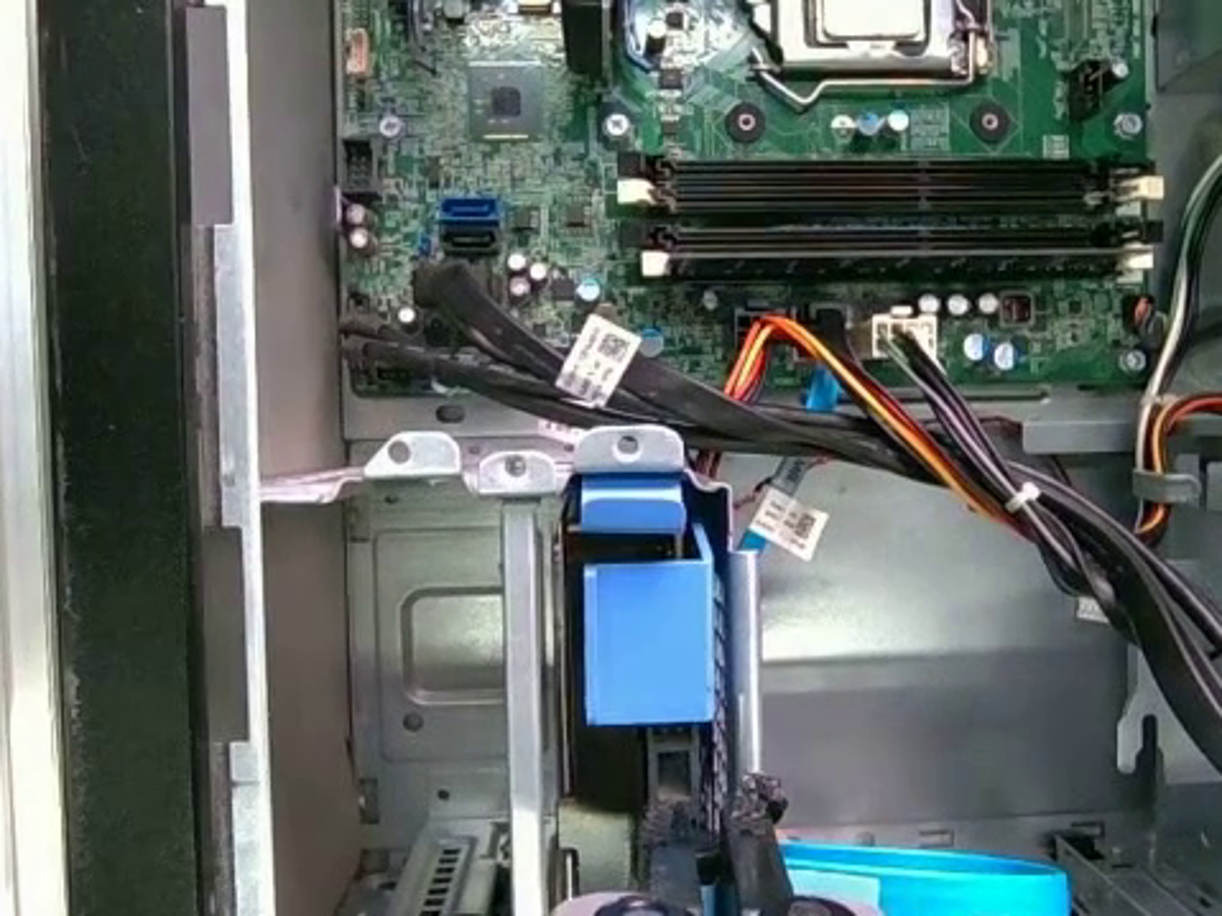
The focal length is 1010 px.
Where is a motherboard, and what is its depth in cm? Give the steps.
Position in the image: (697, 82)
Edge pixels: (340, 108), (1146, 108)
Span in pixels = 1146 − 340 = 806 px
Actual span ≈ 24.4 cm
Distance = focal length × actual span / span in pixels = 1010 × 24.4 / 806 = 30.6 cm
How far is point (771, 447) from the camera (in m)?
0.249
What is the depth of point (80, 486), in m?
0.139
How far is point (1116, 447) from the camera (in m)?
0.314
